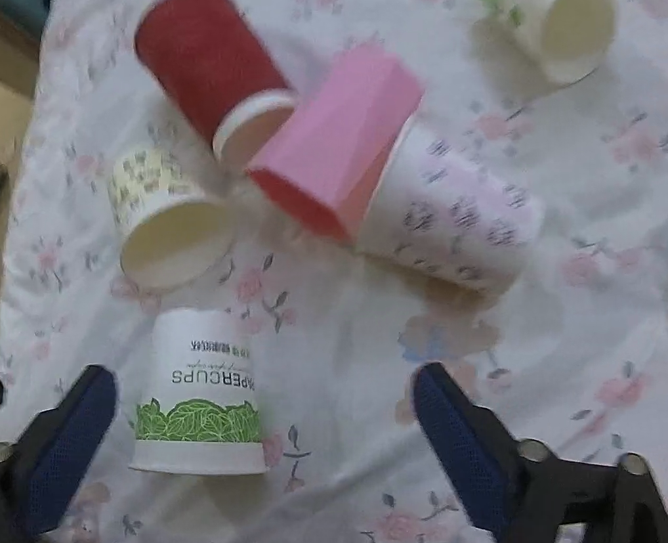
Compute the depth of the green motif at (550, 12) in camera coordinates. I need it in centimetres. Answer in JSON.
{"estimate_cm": 15.8}
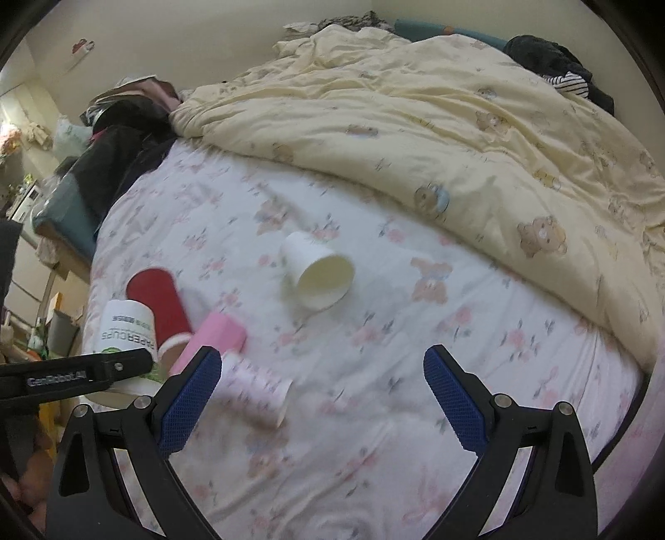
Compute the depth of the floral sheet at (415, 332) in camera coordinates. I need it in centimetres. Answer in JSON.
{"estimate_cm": 25.4}
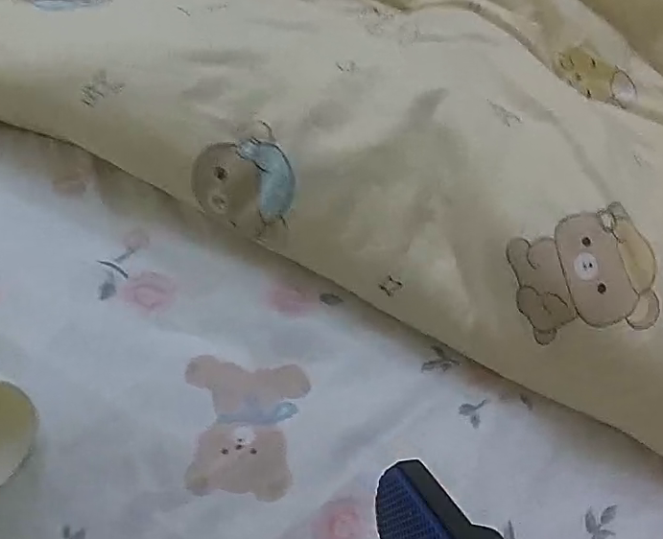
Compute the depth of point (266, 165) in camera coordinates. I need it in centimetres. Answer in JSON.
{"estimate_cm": 25.2}
